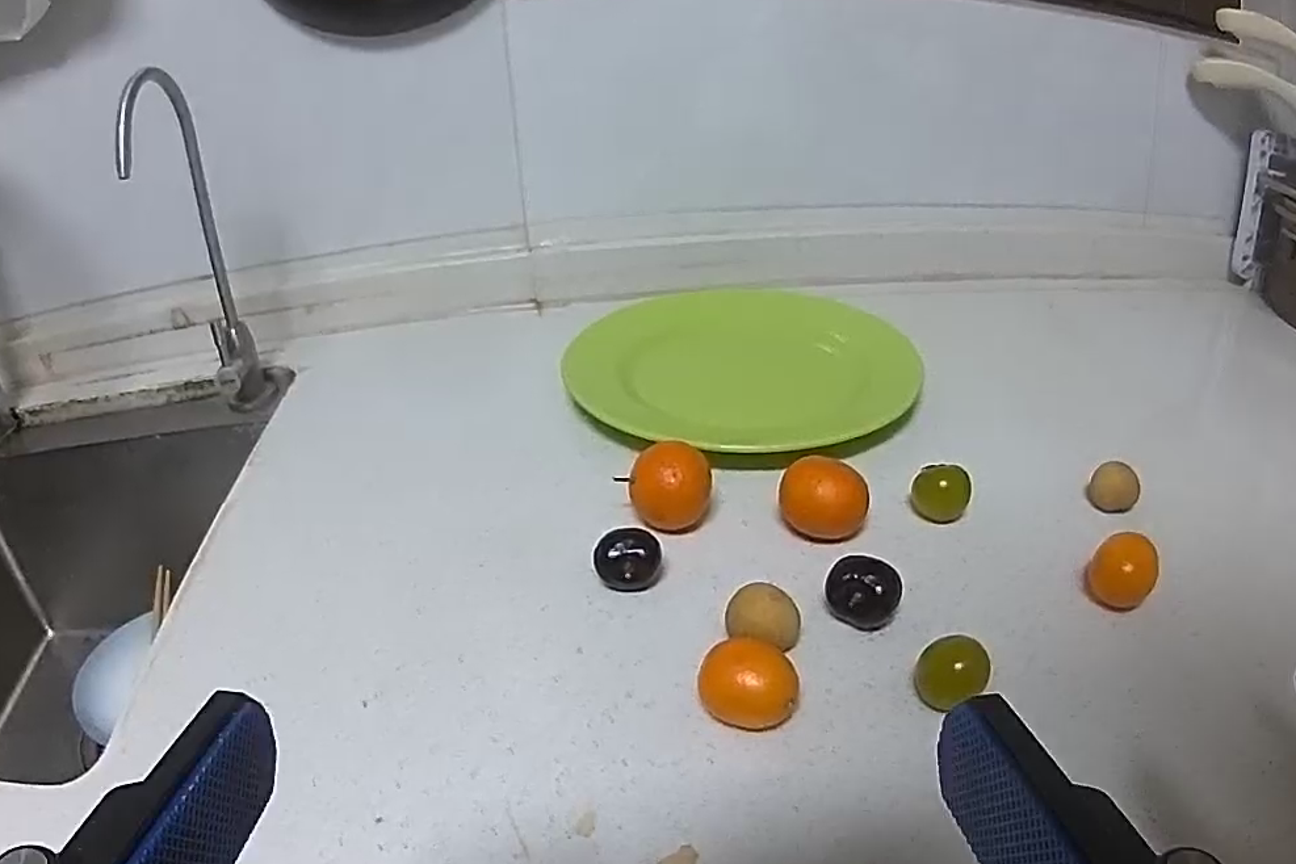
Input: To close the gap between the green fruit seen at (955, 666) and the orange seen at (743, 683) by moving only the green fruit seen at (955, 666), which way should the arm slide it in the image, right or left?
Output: left
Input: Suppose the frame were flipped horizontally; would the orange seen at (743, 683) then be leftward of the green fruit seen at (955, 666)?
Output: no
